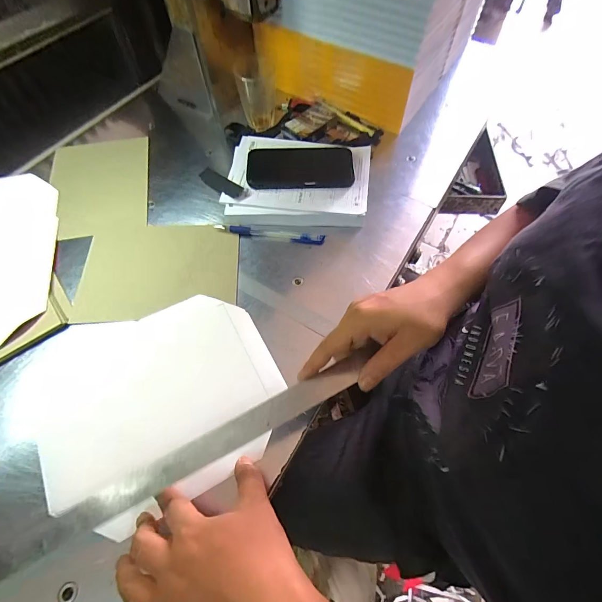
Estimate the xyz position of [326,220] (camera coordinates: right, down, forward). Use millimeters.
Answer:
(40, -118, 498)

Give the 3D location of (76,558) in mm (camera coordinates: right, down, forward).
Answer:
(-207, 239, 326)

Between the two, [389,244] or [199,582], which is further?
[389,244]

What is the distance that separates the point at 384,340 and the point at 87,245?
0.435 metres

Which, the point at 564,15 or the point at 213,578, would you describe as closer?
the point at 213,578

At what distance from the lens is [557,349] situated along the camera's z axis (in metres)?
0.185

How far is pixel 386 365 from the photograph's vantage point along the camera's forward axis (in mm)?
320

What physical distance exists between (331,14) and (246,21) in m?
0.139

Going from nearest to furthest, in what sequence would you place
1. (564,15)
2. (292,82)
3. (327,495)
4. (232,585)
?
(232,585), (327,495), (292,82), (564,15)

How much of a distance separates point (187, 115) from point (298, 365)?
1.895ft

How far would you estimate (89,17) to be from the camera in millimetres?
568

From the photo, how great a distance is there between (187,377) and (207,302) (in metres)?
0.098

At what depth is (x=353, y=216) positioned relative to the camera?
1.595 ft

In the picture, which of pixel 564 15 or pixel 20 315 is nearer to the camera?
pixel 20 315

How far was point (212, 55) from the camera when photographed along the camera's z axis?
597 mm

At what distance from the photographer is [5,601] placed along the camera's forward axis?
0.312m

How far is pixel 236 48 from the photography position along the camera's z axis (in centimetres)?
59.8

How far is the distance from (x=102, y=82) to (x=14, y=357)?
21.46 inches

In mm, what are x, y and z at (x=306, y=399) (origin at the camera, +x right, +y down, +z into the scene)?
(6, 99, 341)

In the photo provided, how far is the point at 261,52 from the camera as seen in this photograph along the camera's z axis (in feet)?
1.985

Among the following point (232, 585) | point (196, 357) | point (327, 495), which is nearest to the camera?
point (232, 585)

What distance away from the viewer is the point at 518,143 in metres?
1.550

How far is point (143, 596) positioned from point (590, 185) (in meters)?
0.441
